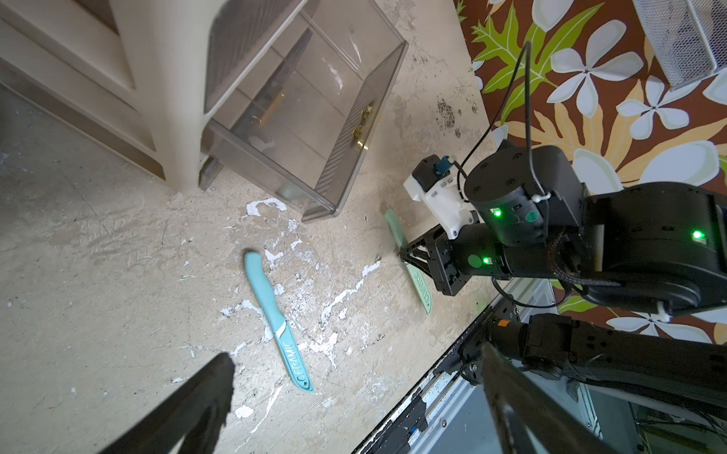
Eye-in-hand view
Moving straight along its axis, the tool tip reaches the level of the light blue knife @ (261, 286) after 16 cm.
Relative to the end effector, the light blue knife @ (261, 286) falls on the left.
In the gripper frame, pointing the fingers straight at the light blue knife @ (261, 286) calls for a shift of 11 cm left and 9 cm down.
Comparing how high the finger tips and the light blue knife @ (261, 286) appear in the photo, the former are lower.
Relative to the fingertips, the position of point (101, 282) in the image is higher.
